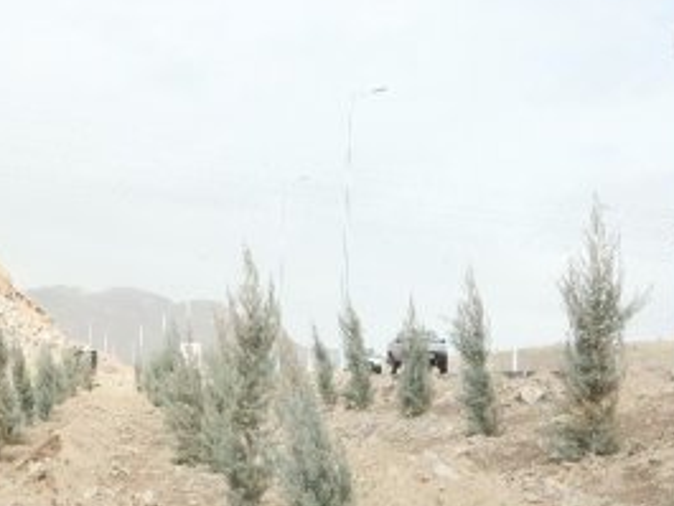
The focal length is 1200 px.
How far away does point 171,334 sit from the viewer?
21184mm

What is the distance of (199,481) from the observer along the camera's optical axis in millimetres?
15406

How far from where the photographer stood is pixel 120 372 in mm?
51745

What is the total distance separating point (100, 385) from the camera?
122ft

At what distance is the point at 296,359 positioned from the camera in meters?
9.86

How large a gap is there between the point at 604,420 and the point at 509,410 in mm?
5296

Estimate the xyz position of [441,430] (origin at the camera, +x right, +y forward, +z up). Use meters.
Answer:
(1.68, 19.81, -2.94)

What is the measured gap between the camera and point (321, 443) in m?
8.66

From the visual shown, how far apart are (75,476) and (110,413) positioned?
8.99 meters

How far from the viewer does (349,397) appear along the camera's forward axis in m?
24.7

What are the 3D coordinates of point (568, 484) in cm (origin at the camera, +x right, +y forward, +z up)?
(261, 1387, -266)

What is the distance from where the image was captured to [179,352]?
21245mm

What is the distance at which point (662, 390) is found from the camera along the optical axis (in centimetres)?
1986

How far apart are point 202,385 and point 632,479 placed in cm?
590

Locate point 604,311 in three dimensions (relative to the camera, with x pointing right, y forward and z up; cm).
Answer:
(333, 1573, -78)
